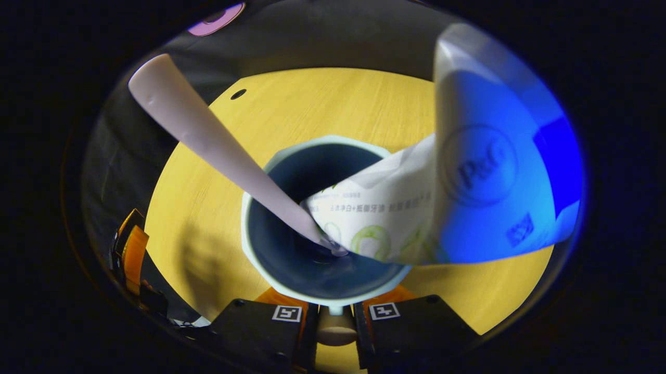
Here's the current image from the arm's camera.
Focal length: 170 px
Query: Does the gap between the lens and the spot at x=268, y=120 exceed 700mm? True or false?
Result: False.
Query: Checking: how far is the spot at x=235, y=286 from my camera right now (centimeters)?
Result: 17.8cm.
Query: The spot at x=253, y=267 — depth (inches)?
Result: 7.4in.
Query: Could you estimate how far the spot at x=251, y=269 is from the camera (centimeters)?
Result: 18.7cm.
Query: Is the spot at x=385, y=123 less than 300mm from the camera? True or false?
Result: True.
